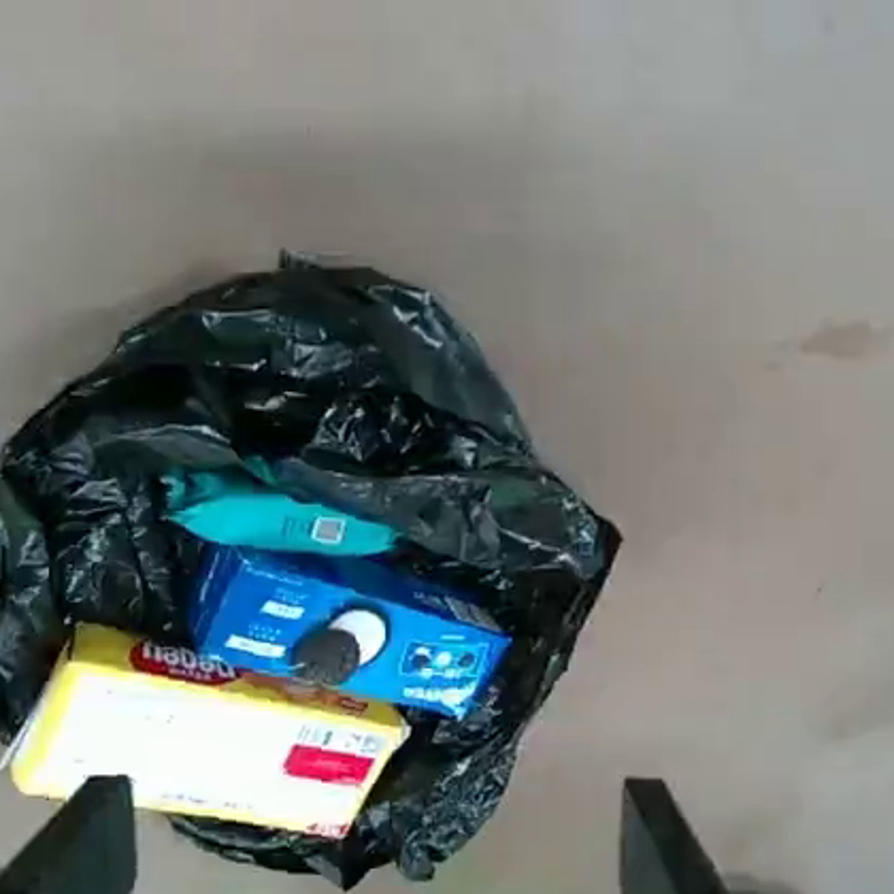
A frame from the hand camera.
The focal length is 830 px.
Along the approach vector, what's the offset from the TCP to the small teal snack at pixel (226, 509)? 250mm
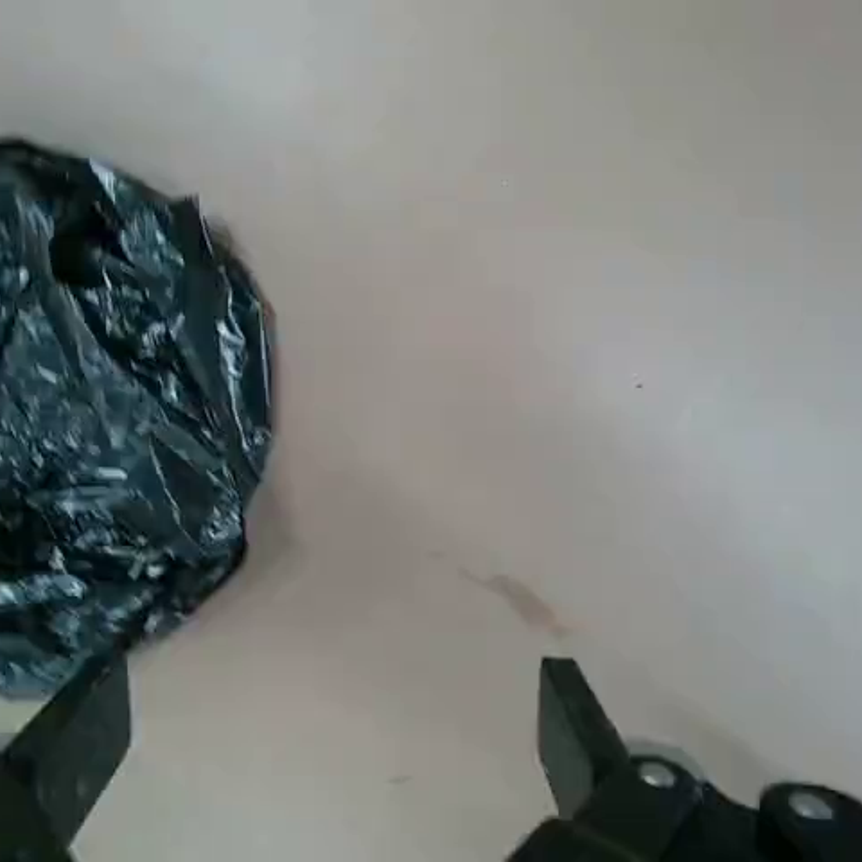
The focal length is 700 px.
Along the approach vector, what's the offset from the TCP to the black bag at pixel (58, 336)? 274mm
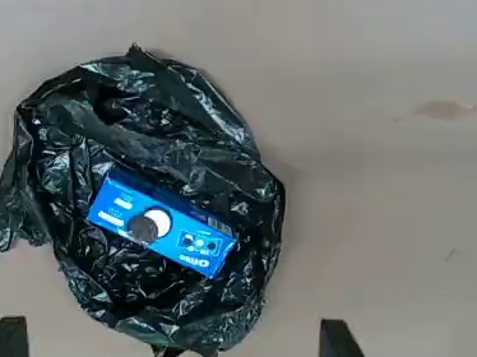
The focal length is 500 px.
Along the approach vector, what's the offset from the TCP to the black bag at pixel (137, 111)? 383mm
